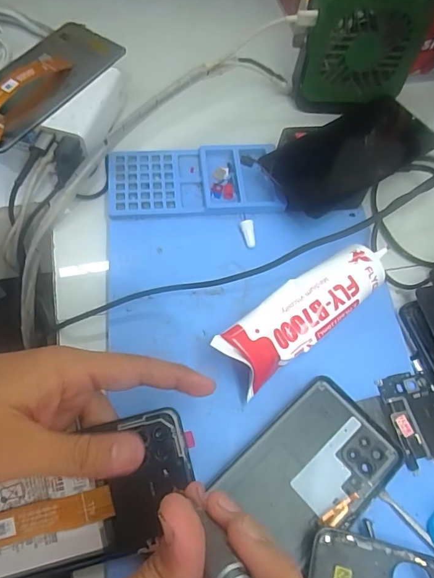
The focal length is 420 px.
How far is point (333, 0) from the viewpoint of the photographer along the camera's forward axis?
14.00 inches

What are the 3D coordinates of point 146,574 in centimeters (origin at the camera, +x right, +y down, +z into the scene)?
(-2.7, 10.9, 16.1)

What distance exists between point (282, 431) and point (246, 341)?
0.219 ft

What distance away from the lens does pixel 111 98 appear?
1.234 feet

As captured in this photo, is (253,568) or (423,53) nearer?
(253,568)

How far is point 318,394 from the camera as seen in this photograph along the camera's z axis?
301 mm

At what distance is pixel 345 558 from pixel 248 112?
39.0cm

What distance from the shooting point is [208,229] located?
1.164 feet

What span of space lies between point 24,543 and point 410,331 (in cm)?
29.9

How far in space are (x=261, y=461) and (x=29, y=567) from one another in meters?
0.147

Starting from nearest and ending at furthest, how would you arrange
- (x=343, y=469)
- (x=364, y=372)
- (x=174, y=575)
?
(x=174, y=575), (x=343, y=469), (x=364, y=372)

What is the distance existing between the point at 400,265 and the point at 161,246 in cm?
20.6

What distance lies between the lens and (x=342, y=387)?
0.305 meters

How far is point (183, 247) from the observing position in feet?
1.136

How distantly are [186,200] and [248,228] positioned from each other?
0.197 feet

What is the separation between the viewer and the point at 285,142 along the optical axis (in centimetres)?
36.9

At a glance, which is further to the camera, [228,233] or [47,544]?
[228,233]

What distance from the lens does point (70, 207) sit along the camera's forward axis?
0.357 metres

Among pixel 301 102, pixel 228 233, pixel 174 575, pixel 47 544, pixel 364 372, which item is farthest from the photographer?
pixel 301 102

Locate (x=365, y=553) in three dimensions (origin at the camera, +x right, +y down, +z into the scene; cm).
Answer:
(8.7, 15.5, 25.1)

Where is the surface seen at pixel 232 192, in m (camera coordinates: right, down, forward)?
(0.013, -0.084, 0.370)

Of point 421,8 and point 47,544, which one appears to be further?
point 421,8

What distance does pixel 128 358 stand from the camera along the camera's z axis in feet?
0.797
